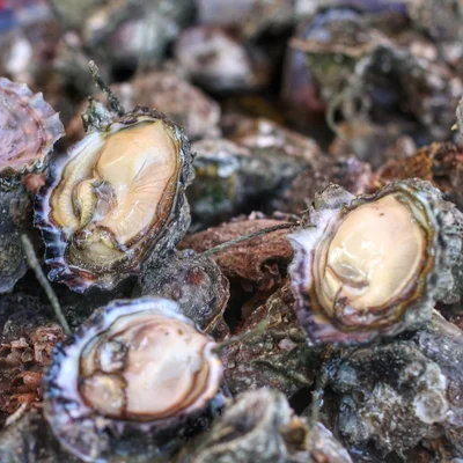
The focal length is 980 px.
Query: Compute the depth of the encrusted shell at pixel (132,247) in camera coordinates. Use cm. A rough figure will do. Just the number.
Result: 30
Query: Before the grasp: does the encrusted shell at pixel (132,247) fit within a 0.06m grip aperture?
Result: yes
